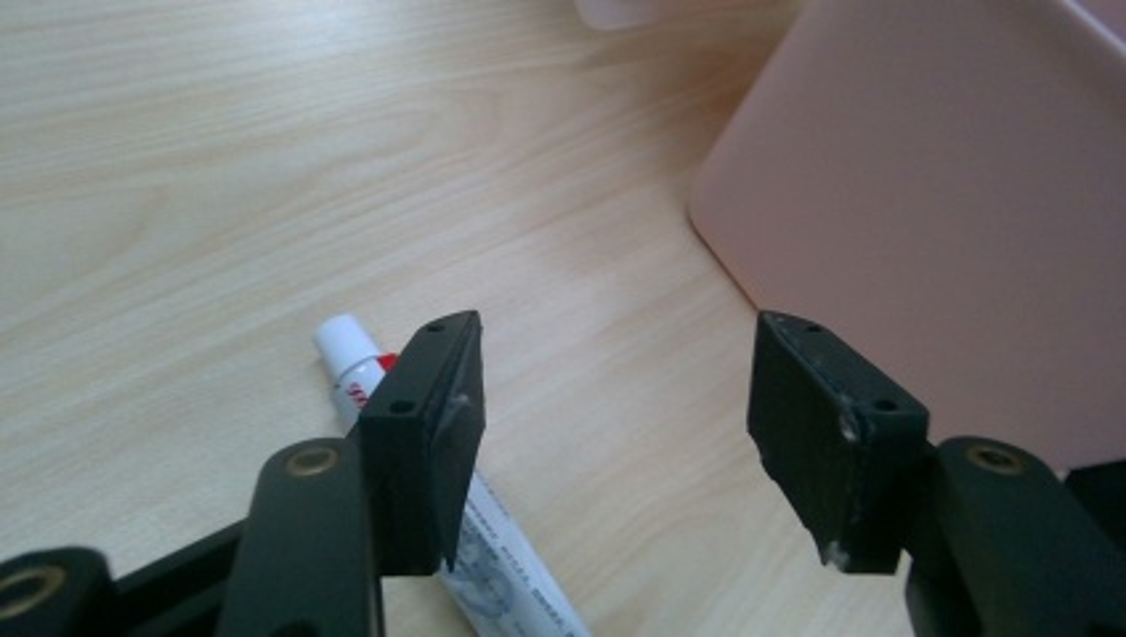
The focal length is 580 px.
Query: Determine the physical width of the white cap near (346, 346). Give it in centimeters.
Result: approximately 1.3 centimeters
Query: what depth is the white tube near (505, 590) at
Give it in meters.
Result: approximately 0.135 meters
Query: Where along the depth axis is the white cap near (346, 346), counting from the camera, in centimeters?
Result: approximately 15.4 centimeters
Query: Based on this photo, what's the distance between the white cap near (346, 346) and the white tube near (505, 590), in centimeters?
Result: approximately 7.5 centimeters
